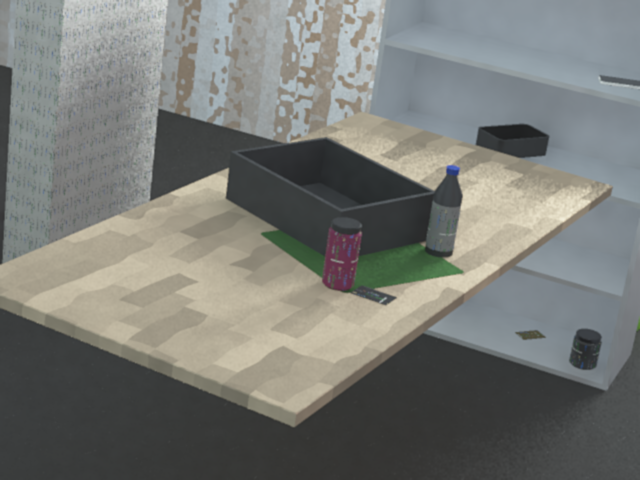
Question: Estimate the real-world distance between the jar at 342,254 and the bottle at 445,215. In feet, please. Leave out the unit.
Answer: 1.1

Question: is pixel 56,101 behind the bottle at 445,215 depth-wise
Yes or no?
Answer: Yes.

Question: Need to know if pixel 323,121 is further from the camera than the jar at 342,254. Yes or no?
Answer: Yes.

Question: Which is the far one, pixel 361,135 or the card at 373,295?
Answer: pixel 361,135

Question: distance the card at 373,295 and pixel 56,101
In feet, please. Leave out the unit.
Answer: 5.3

